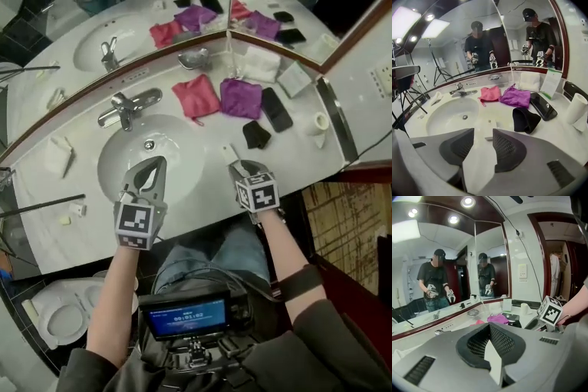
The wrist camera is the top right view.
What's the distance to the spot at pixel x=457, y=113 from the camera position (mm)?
approximately 475 mm
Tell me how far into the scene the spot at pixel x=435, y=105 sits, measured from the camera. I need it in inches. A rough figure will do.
approximately 17 in
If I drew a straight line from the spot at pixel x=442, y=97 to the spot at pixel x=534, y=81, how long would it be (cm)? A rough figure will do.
approximately 86 cm
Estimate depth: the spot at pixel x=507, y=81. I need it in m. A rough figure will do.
approximately 0.48 m
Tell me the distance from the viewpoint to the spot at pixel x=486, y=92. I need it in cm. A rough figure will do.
approximately 38 cm
